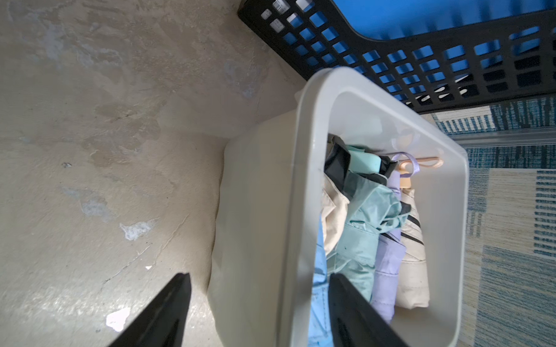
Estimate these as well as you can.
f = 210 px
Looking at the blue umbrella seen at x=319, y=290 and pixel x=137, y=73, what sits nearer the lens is the blue umbrella seen at x=319, y=290.
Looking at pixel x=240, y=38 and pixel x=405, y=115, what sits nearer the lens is pixel x=405, y=115.
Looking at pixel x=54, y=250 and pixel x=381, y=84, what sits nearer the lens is pixel x=54, y=250.
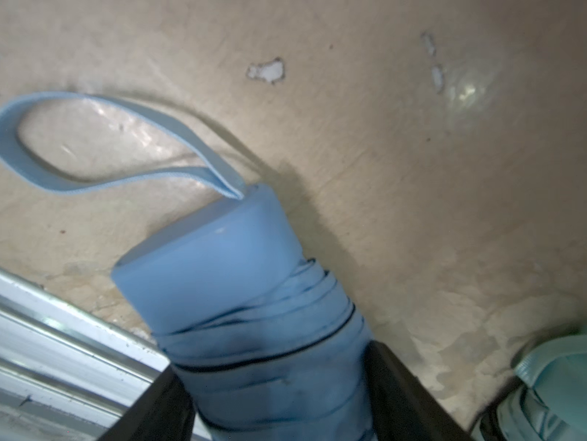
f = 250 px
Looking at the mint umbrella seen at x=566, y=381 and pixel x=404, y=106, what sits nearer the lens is pixel x=404, y=106.
